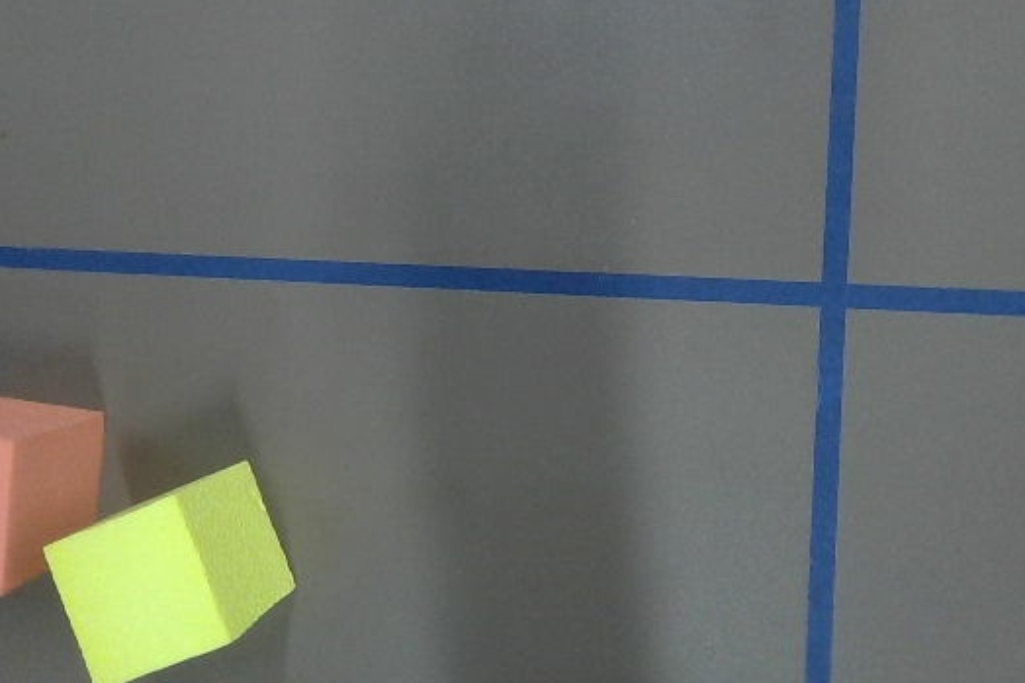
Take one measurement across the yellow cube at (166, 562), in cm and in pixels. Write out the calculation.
Physical size ≈ 6.1 cm
Edge pixels: (144, 503), (202, 653)
Size in pixels = sqrt((202 - 144)^2 + (653 - 503)^2) = 161 px
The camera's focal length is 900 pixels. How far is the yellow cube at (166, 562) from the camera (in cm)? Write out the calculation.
Depth = focal length * physical size / size in pixels = 900 * 6.1 / 161 = 34.1 cm
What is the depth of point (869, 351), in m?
0.37
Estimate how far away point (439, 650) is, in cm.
39.2
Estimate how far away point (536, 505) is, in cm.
38.7
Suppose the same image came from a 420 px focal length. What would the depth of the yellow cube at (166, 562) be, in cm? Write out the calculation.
Depth = focal length * physical size / size in pixels = 420 * 6.1 / 161 = 15.9 cm
